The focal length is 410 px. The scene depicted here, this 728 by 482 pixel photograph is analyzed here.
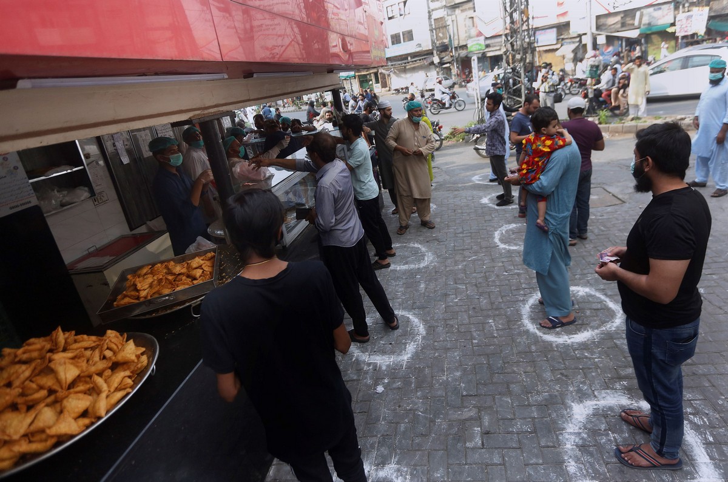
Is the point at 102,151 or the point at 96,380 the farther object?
the point at 102,151

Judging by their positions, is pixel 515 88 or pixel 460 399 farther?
pixel 515 88

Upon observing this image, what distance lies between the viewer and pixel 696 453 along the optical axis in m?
2.46

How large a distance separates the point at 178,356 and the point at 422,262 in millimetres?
3553

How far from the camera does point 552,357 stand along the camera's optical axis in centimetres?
349

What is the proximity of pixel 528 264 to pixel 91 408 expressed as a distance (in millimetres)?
3383

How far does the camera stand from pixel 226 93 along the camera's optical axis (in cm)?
295

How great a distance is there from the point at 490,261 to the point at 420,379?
2.40m

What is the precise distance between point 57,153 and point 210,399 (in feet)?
12.5

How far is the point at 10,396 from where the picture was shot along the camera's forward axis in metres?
1.98

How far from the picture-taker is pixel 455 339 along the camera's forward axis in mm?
3932

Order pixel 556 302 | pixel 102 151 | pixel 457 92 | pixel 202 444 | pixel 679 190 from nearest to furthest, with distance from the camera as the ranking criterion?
pixel 679 190 → pixel 202 444 → pixel 556 302 → pixel 102 151 → pixel 457 92

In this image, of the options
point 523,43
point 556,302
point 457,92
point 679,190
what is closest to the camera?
point 679,190

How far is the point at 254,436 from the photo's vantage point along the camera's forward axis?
9.23ft

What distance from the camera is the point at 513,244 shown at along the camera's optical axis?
5738 millimetres

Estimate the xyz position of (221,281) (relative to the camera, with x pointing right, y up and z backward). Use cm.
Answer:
(-119, -34, -345)

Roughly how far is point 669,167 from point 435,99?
2203cm

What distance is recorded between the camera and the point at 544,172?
3410mm

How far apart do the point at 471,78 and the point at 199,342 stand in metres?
33.6

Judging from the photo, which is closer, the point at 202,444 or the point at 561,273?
the point at 202,444

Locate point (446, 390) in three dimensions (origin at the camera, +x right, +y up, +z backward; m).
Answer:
(0.66, -1.18, -3.30)

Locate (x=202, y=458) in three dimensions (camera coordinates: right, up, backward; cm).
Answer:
(-97, -130, -248)

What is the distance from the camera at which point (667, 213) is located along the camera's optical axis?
1.96 meters
